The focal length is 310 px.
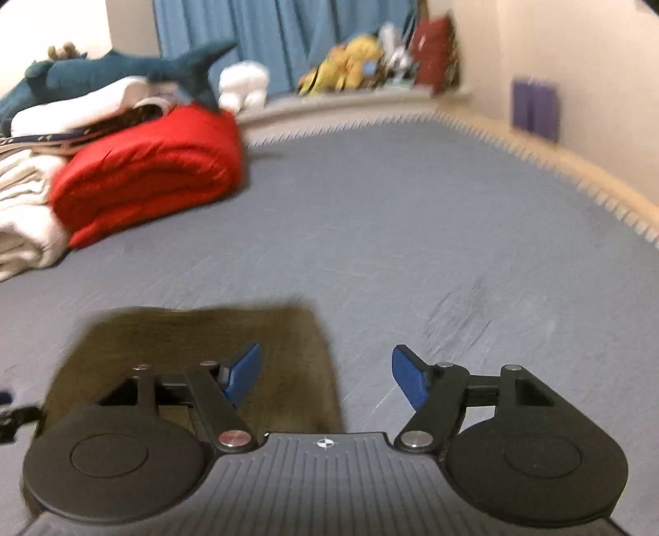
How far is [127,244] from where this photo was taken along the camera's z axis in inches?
26.42

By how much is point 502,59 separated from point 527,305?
1315 mm

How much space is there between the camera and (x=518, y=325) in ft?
1.037

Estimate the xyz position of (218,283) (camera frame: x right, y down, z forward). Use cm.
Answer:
(-17.5, 1.1, 47.8)

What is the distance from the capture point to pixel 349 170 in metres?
0.773

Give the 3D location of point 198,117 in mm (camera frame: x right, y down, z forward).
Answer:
(-361, -448, 730)

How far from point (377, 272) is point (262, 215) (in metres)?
0.322

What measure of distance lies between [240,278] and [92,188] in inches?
21.96

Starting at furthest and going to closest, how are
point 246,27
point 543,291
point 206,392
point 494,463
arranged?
point 246,27
point 543,291
point 206,392
point 494,463

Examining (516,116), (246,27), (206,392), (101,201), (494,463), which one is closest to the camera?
(494,463)

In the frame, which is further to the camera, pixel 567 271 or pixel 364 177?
pixel 364 177

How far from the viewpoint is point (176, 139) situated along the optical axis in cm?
63.2

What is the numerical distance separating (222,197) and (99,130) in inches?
18.19

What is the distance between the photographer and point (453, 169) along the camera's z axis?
2.303ft

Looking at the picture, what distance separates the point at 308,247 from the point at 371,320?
7.80 inches

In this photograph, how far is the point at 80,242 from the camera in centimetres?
71.3

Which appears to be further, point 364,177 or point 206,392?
point 364,177

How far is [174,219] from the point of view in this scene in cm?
73.0

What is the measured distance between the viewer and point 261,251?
530 mm

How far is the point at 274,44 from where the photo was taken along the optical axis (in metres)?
1.415

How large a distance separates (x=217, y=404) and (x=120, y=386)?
36 millimetres

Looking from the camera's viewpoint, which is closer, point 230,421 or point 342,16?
point 230,421

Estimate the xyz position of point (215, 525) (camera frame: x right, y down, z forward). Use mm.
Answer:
(-18, 39, 34)
